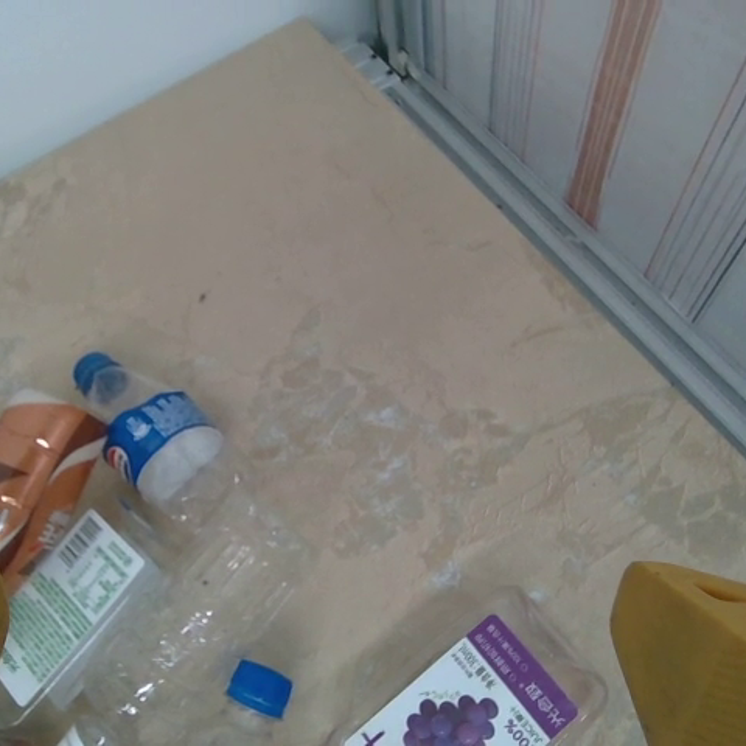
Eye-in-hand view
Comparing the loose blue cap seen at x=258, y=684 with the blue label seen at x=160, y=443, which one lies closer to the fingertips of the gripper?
loose blue cap

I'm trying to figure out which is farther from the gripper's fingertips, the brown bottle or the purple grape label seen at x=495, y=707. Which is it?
brown bottle

